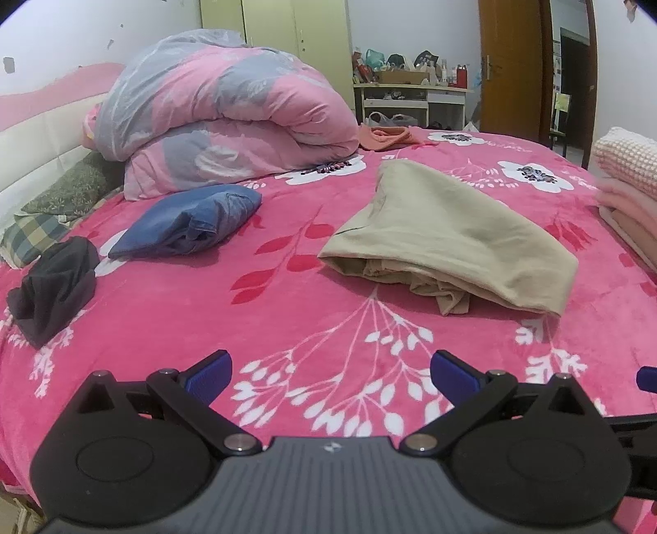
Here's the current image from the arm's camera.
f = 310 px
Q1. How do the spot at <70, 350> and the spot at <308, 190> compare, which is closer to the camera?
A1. the spot at <70, 350>

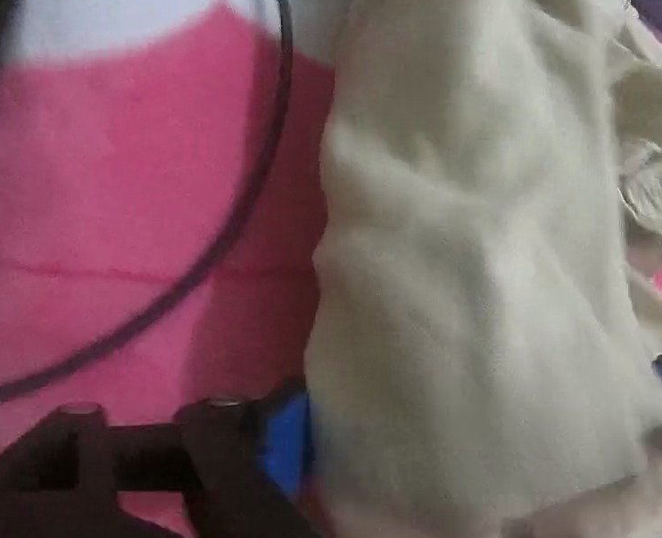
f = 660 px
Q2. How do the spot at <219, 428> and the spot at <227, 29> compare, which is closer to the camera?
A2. the spot at <219, 428>

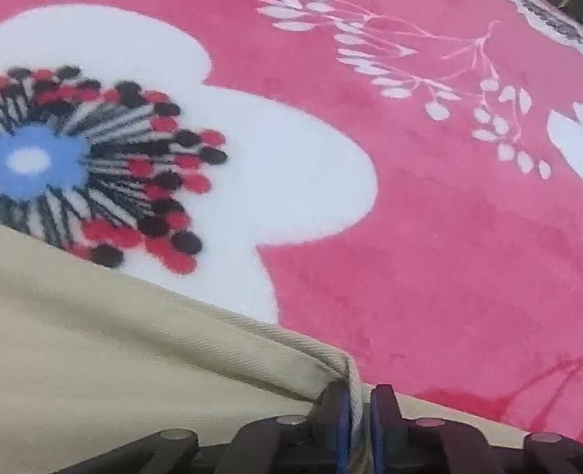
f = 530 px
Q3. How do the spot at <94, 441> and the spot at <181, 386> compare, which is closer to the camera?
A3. the spot at <94, 441>

